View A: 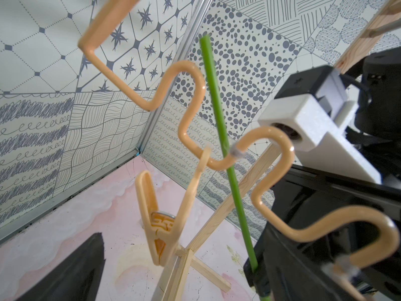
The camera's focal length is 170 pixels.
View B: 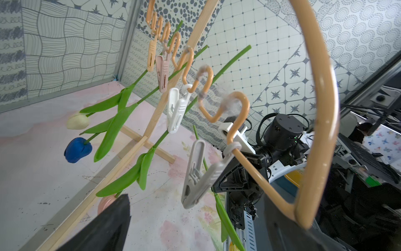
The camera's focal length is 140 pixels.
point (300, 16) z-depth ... 6.5 cm
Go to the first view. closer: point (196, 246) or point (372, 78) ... point (372, 78)
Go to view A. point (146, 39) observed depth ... 40.3 cm
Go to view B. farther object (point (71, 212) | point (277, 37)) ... point (277, 37)
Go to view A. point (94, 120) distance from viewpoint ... 38.4 cm
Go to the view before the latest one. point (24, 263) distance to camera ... 27.5 cm
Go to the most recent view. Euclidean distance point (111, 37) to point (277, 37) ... 71.1 cm
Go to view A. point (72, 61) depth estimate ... 25.7 cm
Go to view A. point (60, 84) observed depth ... 25.9 cm
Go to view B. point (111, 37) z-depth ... 61.7 cm
